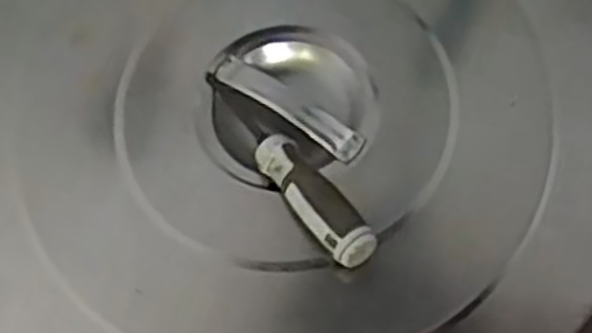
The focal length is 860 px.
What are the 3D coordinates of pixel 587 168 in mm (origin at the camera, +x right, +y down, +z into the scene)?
(210, 1, 605)

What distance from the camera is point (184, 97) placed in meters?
0.655

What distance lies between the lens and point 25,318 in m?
0.592

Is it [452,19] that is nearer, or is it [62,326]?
[62,326]

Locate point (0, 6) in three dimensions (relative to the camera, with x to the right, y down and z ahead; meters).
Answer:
(-0.221, -0.120, 0.674)

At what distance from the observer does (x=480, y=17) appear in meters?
0.654

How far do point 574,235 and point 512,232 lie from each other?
0.148 ft

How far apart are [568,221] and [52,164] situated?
363 mm

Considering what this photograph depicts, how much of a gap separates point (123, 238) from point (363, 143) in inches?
7.04

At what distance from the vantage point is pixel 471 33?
2.121ft

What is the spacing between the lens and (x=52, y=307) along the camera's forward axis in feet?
1.938

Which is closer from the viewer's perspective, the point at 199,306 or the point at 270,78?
the point at 199,306

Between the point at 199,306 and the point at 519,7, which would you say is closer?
the point at 199,306

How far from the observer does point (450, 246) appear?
1.886 feet

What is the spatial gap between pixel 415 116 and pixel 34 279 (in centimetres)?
28.7

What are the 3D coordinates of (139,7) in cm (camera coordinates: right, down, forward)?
(-11.7, -12.0, 66.8)

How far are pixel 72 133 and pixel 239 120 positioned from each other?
0.117 meters

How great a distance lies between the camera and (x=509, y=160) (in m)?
0.601

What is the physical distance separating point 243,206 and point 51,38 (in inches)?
7.88

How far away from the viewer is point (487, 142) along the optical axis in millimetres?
603

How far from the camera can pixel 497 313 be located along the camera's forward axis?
565 millimetres
